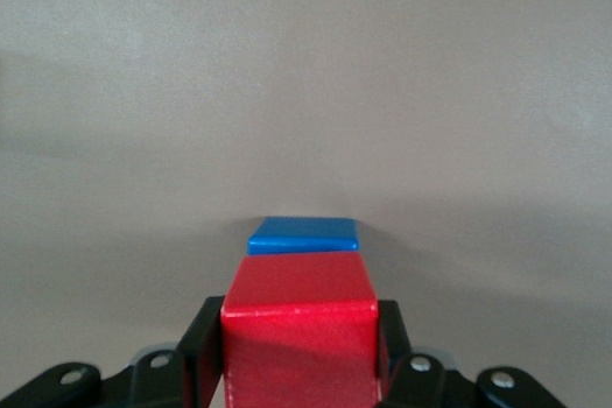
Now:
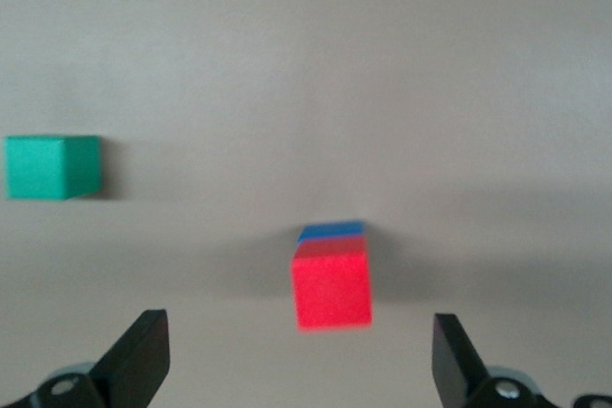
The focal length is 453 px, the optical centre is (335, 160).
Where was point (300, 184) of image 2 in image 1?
[265, 152]
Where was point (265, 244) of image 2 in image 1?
[199, 238]
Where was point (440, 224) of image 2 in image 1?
[473, 237]
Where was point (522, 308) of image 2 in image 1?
[579, 377]
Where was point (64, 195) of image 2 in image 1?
out of view
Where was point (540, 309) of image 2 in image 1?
[605, 381]
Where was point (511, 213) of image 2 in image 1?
[581, 233]
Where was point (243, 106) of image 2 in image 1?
[189, 18]
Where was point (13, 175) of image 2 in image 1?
out of view
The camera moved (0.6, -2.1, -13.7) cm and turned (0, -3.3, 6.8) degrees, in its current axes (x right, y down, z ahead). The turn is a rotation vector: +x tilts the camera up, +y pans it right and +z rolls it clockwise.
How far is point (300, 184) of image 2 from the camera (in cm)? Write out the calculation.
Same point in image 1: (265, 152)
Lens distortion: small
Without the rotation = (265, 152) rotated by (0, 3.3, -6.8) degrees = (291, 159)
Parallax in y = 159 - 184 = -25 px
Pixels from centre = 159 - 160 = -1 px
Depth = (focal length * move down - pixels from centre * move ahead) / parallax = (453 * (-2.1) - (-1) * (-13.7)) / (-25) = (-951.3 - 13.7) / (-25) = -965 / (-25) = 38.6 cm
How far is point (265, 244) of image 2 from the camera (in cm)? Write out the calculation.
Same point in image 1: (199, 238)
Lens distortion: small
Without the rotation = (199, 238) rotated by (0, 3.3, -6.8) degrees = (237, 251)
Parallax in x = 237 - 265 = -28 px
Pixels from centre = 237 - 335 = -98 px
Depth = (focal length * move right - pixels from centre * move ahead) / parallax = (453 * 0.6 - (-98) * (-13.7)) / (-28) = (271.8 - 1342.6) / (-28) = -1070.8 / (-28) = 38.2 cm
